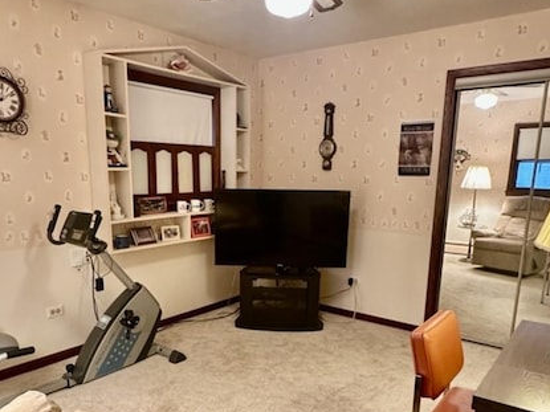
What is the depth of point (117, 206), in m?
3.50
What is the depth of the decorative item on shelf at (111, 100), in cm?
329.5
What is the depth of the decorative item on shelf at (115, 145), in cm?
340.6
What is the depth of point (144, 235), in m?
3.82
